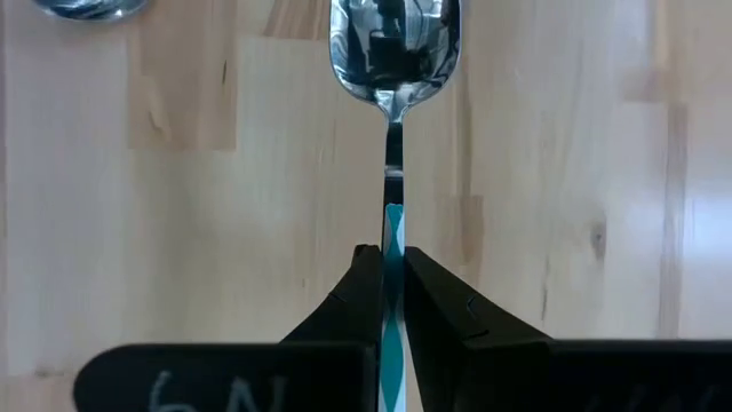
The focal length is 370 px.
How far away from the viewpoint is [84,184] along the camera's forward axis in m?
0.147

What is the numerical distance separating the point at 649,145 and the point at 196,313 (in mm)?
226

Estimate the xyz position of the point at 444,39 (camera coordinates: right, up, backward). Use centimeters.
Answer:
(2.2, 4.4, -10.0)

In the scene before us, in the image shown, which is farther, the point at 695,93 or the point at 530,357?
the point at 695,93

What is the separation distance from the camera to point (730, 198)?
0.625ft

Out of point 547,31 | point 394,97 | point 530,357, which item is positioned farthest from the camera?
point 547,31

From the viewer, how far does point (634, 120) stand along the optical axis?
182 mm

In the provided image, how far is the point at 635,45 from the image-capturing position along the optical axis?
0.592ft

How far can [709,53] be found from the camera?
18.6 cm

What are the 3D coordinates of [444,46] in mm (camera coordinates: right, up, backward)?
(22, 42, -100)

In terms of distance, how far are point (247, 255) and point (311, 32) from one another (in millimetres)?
98

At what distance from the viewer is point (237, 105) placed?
0.507 feet

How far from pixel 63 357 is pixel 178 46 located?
134 mm

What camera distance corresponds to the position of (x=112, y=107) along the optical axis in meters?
0.148

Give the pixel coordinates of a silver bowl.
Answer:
(94, 5)

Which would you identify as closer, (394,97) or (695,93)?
(394,97)

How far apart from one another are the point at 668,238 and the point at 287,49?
0.206 meters

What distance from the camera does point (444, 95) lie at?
0.167 metres
